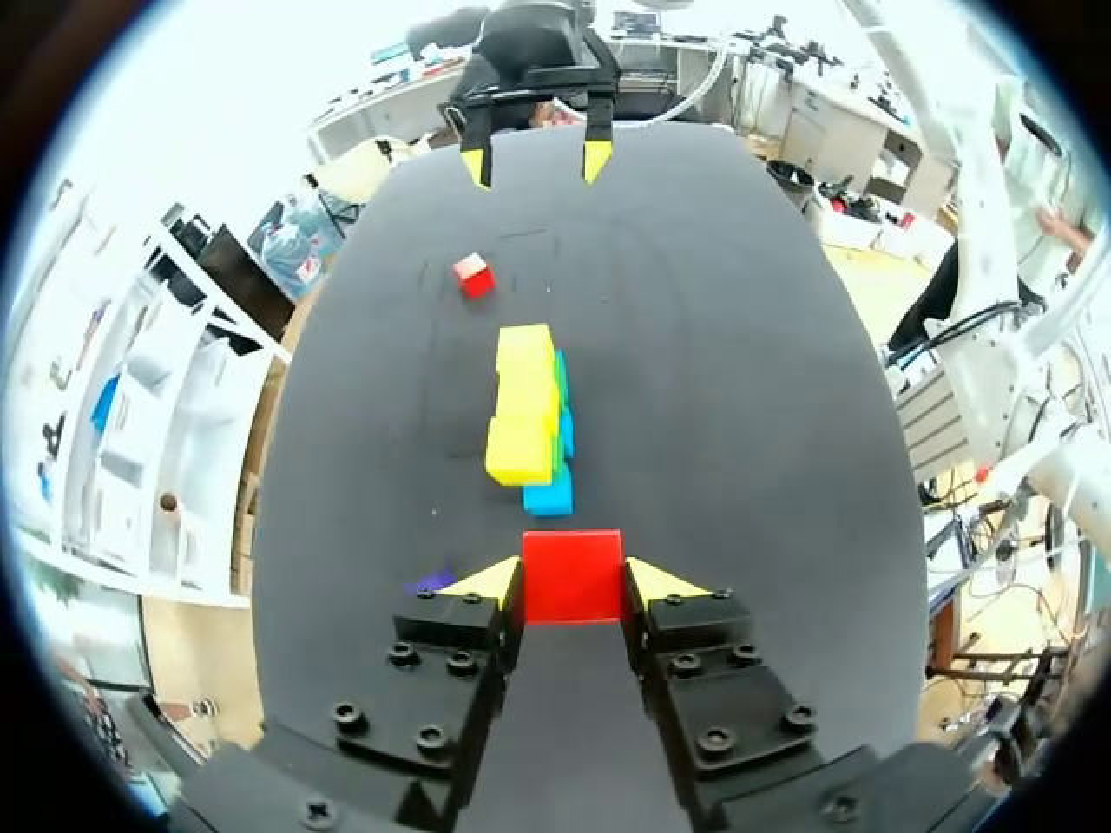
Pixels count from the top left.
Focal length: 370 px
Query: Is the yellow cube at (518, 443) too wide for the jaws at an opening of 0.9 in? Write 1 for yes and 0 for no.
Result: 1
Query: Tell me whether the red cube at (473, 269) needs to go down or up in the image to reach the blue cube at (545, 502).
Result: down
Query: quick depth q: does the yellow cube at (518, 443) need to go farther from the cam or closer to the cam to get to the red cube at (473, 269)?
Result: farther
